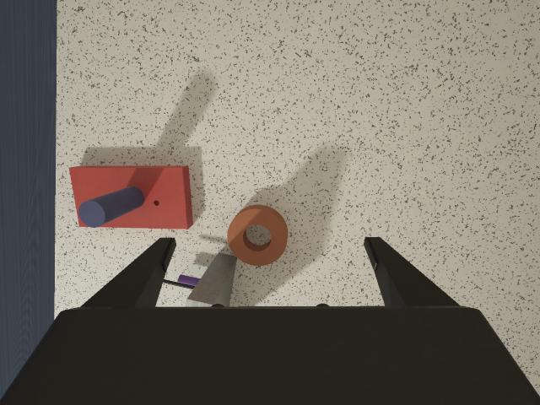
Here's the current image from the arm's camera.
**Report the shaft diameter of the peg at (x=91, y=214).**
2.6 cm

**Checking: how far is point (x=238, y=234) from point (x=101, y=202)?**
13.8 cm

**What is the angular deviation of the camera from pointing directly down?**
15°

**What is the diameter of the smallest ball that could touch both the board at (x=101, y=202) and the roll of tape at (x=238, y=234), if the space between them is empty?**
4.6 cm

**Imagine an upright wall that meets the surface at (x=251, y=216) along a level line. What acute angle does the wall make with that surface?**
90°

